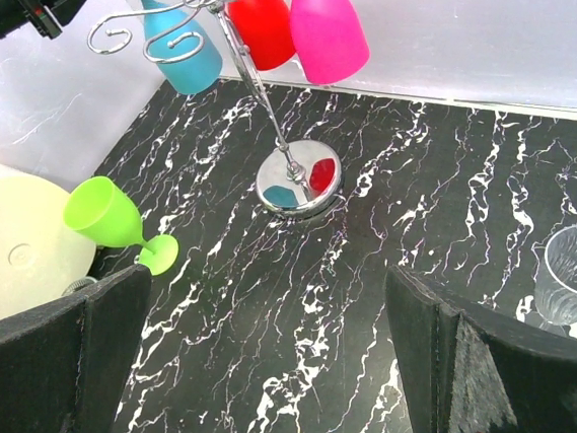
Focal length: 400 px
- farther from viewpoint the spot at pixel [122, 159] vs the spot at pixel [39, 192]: spot at pixel [122, 159]
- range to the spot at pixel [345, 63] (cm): 45.9
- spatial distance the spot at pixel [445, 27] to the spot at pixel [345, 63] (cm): 21.6
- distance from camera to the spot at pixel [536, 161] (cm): 53.8
